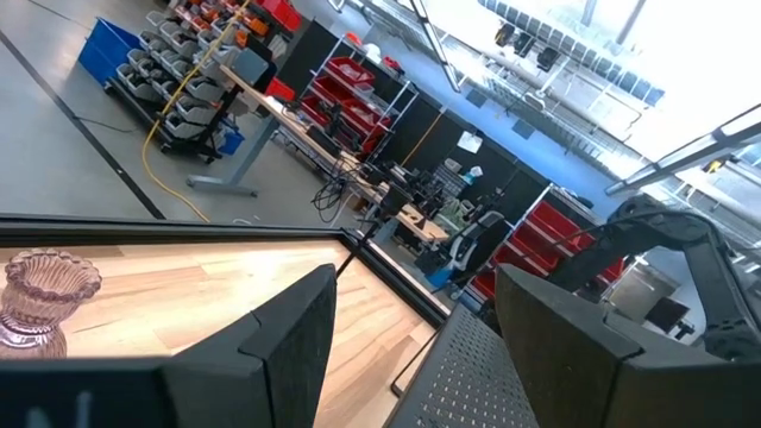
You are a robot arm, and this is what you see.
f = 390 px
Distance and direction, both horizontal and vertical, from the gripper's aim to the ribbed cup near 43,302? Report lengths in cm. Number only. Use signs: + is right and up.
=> [-17.5, -4.6]
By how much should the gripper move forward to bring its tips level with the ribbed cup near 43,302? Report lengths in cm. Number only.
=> 6.2
